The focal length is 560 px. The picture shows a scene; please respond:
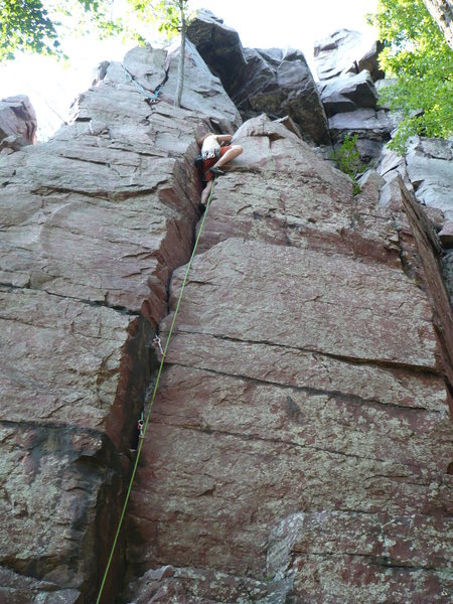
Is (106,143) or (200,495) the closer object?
(200,495)

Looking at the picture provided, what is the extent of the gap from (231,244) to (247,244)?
0.53ft

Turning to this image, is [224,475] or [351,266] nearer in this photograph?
[224,475]

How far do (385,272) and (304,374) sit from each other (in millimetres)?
1681

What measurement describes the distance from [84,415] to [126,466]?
1.64 ft

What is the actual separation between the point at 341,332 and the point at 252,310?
820 millimetres

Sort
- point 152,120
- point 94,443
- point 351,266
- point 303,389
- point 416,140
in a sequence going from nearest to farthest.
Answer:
point 94,443 < point 303,389 < point 351,266 < point 152,120 < point 416,140

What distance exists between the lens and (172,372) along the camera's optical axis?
452 cm

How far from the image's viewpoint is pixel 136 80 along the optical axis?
9445 millimetres

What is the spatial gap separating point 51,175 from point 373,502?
4287 millimetres

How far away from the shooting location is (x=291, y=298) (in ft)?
16.9

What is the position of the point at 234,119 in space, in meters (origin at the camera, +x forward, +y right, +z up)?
(9.91, 0.13, 3.26)

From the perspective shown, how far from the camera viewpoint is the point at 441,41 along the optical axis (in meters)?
12.5

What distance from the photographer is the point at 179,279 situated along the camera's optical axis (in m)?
5.18

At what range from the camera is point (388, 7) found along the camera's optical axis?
47.9 ft

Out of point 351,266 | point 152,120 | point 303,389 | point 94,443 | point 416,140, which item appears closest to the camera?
point 94,443

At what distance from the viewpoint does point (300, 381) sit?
4.54 metres

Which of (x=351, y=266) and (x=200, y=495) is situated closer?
(x=200, y=495)

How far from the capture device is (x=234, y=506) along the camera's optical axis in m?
3.86

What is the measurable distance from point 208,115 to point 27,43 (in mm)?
5082

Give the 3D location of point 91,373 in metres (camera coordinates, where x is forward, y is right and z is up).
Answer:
(3.94, -0.96, -0.51)

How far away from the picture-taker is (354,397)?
4.50 meters

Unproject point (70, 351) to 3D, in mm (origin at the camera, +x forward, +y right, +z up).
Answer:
(4043, -1132, -363)
